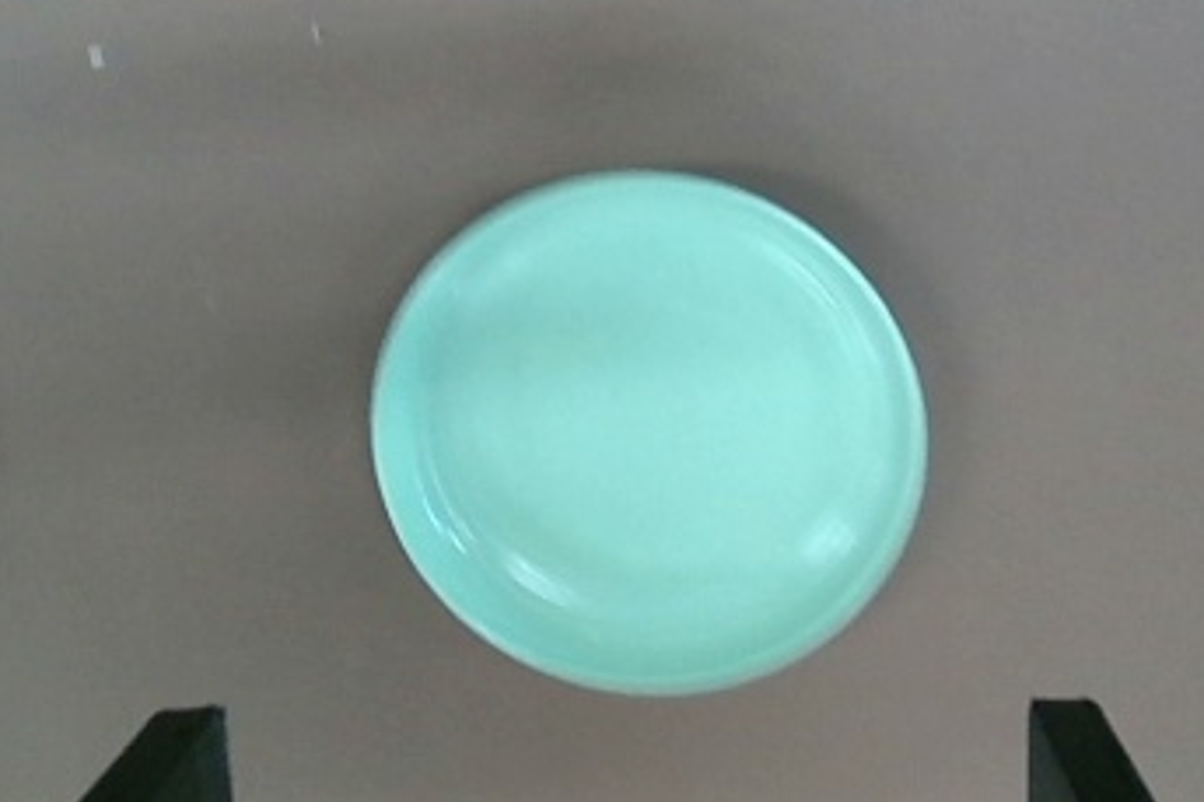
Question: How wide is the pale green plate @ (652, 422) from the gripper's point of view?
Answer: Approximately 19.9 centimetres

